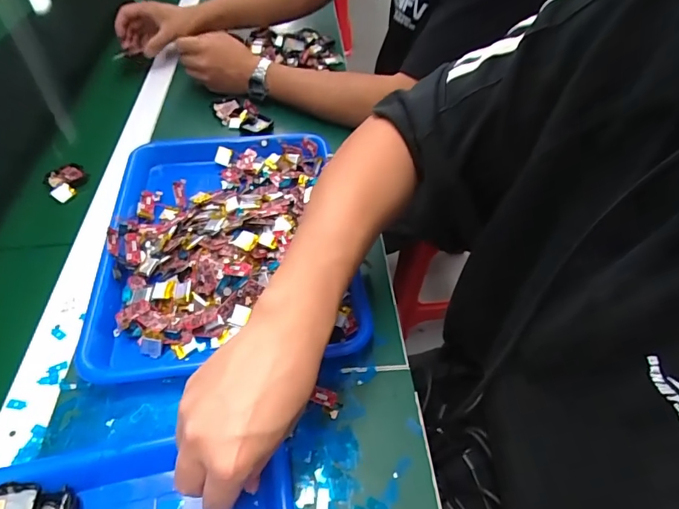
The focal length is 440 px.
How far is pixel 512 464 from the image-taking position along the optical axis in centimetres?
37.0

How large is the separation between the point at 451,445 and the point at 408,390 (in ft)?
0.314

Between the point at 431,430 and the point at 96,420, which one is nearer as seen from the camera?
the point at 96,420

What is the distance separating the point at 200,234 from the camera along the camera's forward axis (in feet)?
1.484

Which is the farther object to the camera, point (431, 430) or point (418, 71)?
point (418, 71)

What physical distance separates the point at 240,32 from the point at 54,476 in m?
0.736

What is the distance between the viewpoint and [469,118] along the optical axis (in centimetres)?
32.3

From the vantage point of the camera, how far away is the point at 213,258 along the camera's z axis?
0.417m

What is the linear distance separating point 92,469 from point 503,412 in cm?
32.6

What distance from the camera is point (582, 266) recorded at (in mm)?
293

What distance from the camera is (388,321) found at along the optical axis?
16.92 inches

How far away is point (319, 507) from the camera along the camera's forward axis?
1.047 ft

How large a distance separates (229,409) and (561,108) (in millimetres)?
279

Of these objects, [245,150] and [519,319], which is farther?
[245,150]

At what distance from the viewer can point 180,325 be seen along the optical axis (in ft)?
1.279

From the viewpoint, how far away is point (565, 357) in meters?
0.316

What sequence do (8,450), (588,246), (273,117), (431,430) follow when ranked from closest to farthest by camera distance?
(588,246)
(8,450)
(431,430)
(273,117)

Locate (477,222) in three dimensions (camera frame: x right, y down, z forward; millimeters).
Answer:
(111, -26, 353)

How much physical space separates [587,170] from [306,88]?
447 millimetres

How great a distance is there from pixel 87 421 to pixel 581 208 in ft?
1.322

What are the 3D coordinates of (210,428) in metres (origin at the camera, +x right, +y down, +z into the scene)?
(-0.074, 0.100, 0.252)

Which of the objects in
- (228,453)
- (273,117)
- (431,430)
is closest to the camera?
(228,453)

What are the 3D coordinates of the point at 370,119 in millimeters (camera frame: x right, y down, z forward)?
(27, -120, 389)
